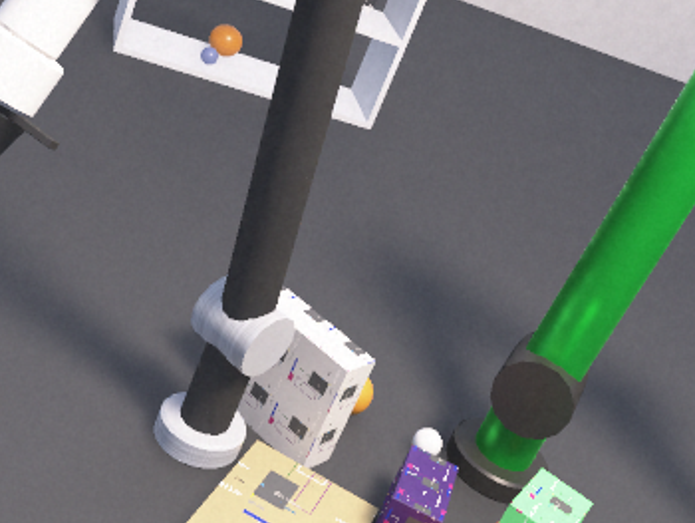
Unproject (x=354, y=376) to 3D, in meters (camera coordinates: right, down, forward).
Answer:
(0.009, 0.136, 1.249)

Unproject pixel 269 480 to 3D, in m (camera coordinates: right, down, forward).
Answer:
(-0.091, 0.254, 1.237)

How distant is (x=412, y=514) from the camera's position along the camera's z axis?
1.20 metres

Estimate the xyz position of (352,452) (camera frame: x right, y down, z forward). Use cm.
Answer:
(0.7, 24.7, 137.0)

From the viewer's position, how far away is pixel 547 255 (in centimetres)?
223.0

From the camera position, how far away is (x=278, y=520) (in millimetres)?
1185

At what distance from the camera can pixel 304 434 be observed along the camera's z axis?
50.38 inches

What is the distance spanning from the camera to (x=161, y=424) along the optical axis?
1.23 meters

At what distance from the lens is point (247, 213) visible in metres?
1.09

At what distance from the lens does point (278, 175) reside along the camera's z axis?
1.05m

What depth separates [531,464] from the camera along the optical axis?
56.71 inches

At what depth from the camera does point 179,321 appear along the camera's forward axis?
1.48m
